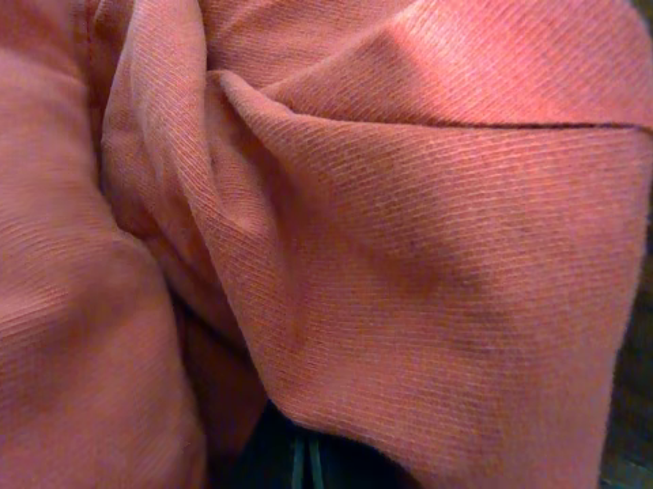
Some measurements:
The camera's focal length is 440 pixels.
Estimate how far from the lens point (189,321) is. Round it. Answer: 4 inches
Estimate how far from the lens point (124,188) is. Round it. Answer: 4 inches
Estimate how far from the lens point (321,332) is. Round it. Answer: 3 inches
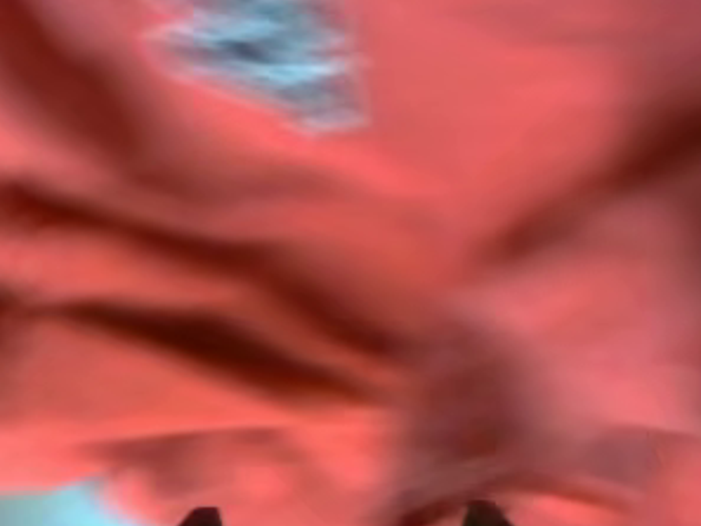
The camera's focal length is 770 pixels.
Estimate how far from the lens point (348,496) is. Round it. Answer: 9 inches
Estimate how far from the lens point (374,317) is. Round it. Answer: 8 inches
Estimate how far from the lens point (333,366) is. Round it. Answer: 8 inches
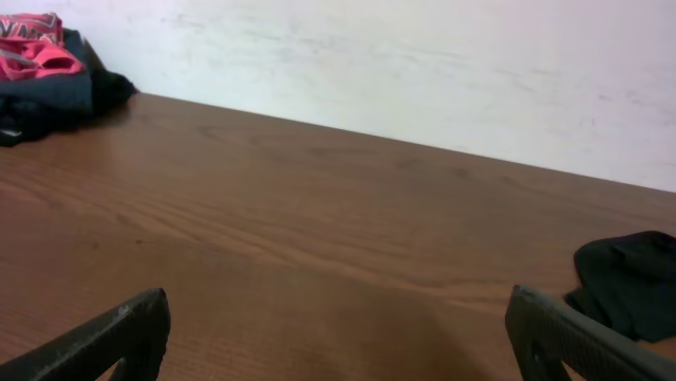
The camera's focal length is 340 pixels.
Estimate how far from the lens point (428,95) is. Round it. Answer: 22 inches
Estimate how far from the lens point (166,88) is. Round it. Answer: 26 inches
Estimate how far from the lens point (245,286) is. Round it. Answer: 12 inches
